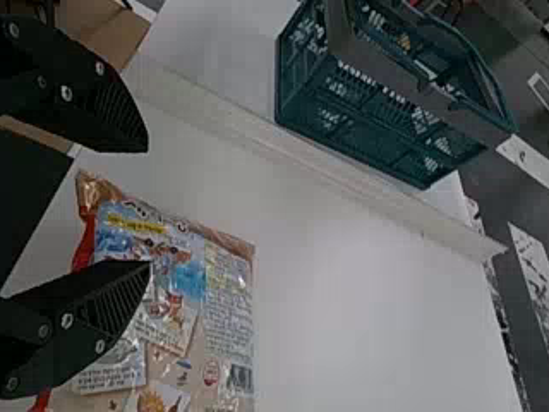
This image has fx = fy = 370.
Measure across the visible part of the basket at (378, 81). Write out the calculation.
Real span: about 35.8 cm
Opposite edges: (280, 36), (503, 138)
Span in pixels = sqrt((503 - 280)^2 + (138 - 36)^2) = 245 px
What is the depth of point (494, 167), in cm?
293.6
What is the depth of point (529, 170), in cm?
332.5
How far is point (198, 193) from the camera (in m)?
0.379
